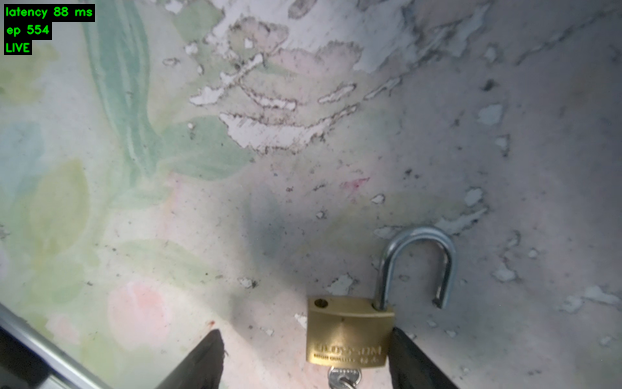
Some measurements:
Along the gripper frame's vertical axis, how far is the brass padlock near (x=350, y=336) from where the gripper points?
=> 0.5 cm up
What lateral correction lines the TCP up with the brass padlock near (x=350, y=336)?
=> 2.1 cm to the right
